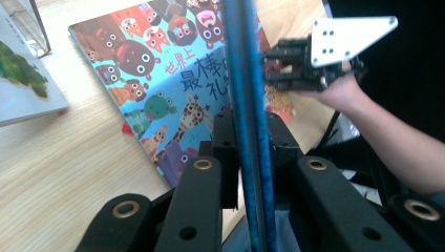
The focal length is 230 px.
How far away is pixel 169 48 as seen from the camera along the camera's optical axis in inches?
11.78

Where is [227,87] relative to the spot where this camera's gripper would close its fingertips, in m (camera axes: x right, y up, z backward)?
(-0.003, 0.060, -0.235)

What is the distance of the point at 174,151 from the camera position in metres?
0.303

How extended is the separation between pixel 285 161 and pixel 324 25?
233mm

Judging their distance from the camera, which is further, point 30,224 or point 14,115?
point 30,224

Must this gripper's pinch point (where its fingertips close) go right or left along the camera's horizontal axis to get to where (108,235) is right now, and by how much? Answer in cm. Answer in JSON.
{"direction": "left", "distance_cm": 3.6}

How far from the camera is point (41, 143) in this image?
0.245 m

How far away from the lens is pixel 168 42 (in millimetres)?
299

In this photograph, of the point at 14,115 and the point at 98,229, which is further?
the point at 14,115

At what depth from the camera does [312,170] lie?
0.073 metres

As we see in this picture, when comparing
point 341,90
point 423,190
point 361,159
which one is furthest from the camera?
point 361,159

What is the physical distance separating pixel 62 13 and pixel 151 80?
0.119m

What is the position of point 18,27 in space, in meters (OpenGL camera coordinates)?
(-0.211, 0.103, -0.234)

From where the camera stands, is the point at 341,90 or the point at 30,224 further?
the point at 341,90

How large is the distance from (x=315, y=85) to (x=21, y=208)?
14.69 inches

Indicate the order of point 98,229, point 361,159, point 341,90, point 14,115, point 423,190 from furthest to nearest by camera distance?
point 361,159 > point 423,190 > point 341,90 > point 14,115 > point 98,229

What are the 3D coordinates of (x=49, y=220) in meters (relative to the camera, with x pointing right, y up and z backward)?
(-0.191, -0.104, -0.250)

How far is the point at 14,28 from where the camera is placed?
0.227 m

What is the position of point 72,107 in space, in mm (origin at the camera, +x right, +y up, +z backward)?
(-173, 21, -260)

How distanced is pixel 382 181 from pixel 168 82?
42.8 centimetres

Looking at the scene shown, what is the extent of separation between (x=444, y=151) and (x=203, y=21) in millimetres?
405

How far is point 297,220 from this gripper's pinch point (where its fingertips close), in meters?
0.049

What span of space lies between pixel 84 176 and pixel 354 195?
28.8 centimetres

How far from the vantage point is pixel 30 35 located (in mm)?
239

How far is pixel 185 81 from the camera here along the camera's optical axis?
311 millimetres

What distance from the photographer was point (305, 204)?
6.9cm

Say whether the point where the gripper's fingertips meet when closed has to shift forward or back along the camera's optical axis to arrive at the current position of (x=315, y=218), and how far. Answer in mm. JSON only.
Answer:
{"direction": "back", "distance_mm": 50}
